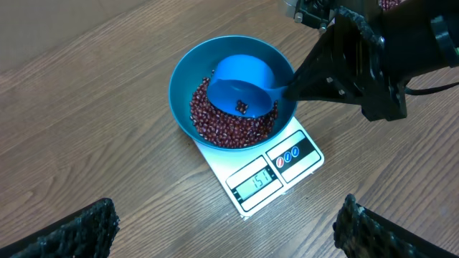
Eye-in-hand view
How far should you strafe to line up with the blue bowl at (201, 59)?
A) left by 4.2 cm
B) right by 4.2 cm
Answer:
A) left by 4.2 cm
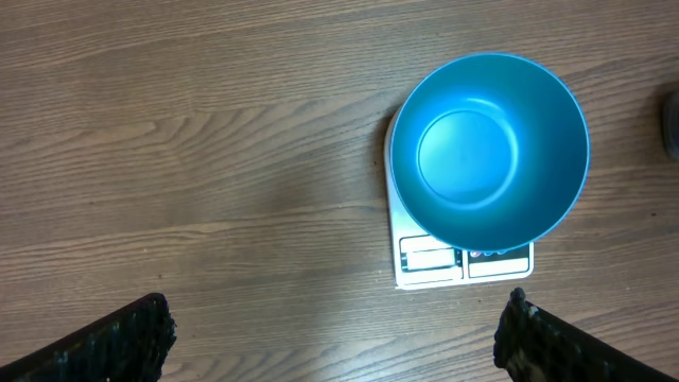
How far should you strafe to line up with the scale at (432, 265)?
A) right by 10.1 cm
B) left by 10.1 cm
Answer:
A) right by 10.1 cm
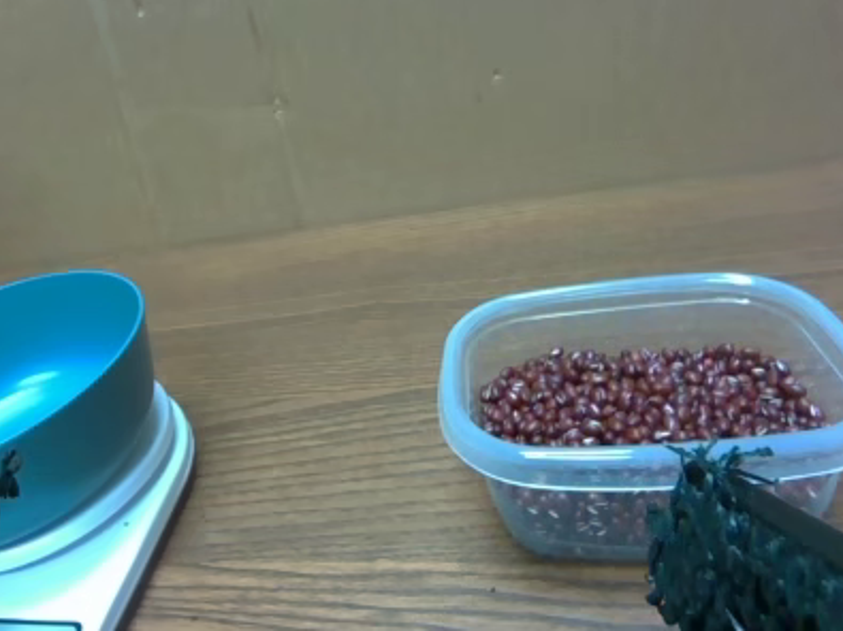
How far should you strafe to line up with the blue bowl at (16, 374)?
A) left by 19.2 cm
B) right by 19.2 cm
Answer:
A) left by 19.2 cm
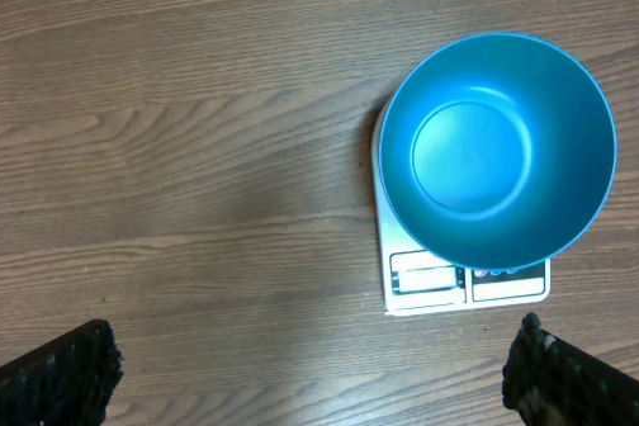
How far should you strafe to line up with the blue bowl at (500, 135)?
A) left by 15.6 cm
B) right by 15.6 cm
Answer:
B) right by 15.6 cm
